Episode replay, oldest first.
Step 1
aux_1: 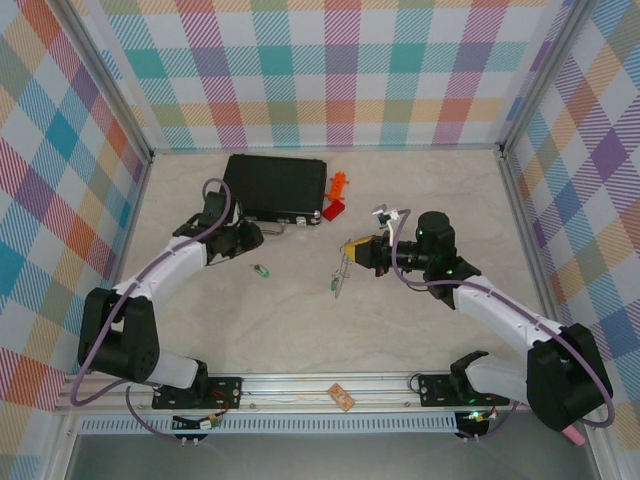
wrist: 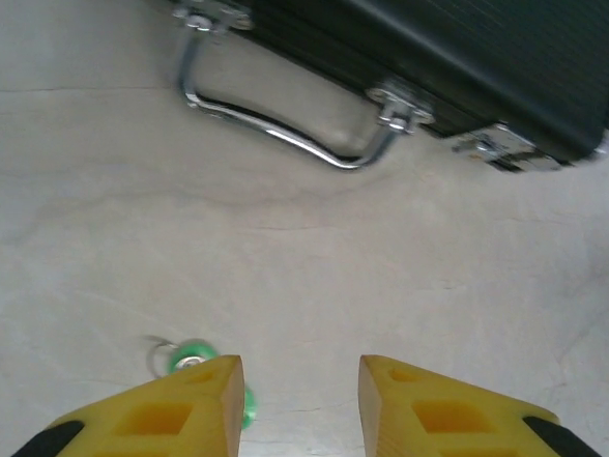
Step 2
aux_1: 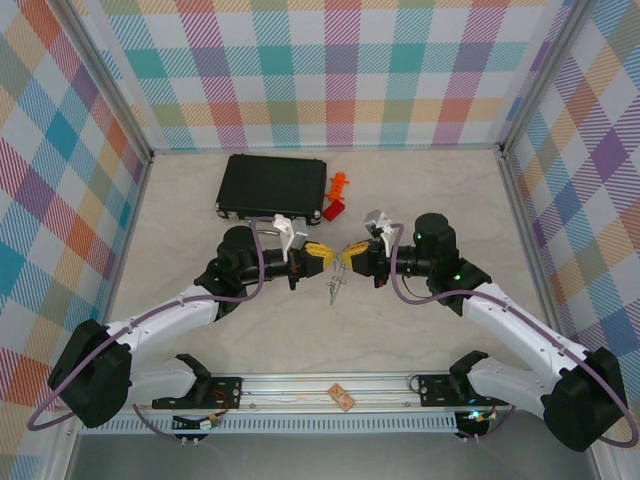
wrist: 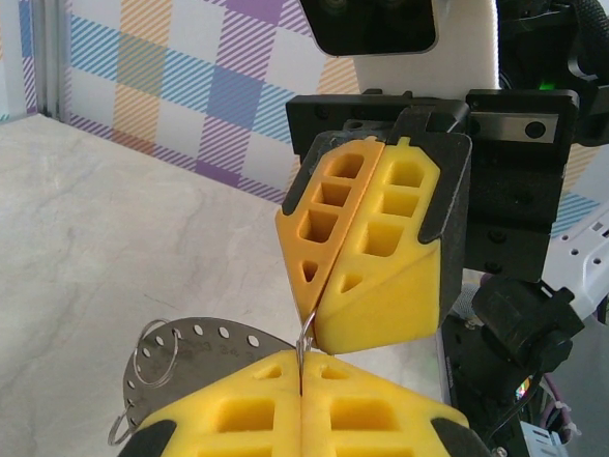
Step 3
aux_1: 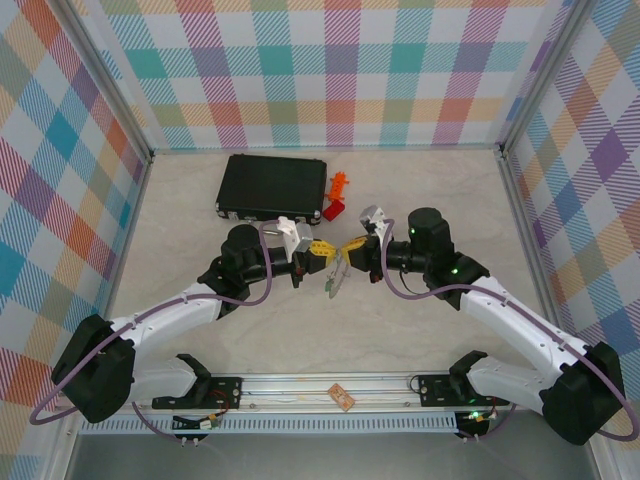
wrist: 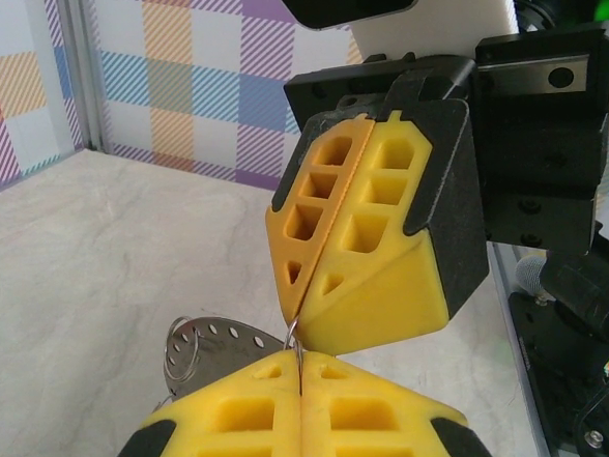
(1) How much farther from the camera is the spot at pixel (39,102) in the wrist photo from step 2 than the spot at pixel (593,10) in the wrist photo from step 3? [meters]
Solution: 0.552 meters
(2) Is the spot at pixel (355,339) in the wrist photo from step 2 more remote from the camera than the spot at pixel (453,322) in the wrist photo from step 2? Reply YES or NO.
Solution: NO
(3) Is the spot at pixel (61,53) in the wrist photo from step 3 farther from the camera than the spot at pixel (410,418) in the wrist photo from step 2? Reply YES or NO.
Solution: YES
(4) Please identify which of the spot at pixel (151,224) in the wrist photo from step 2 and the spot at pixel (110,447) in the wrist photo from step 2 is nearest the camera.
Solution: the spot at pixel (110,447) in the wrist photo from step 2
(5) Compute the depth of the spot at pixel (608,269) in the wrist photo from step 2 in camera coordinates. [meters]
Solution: roughly 0.351 meters
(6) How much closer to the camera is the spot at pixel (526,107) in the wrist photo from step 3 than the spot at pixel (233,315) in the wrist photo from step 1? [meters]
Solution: 0.065 meters
